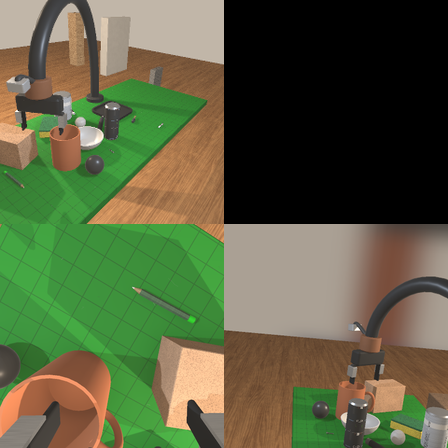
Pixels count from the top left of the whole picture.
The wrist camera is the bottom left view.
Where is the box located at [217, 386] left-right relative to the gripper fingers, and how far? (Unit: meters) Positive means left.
-0.088
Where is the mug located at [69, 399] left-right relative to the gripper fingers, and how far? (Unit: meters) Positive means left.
+0.075
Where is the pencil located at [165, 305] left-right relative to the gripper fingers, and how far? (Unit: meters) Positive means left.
-0.055
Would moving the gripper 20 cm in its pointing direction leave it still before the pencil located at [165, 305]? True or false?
False.
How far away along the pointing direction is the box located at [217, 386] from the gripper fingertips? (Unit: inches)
0.8
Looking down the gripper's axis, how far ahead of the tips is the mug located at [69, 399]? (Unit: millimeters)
108
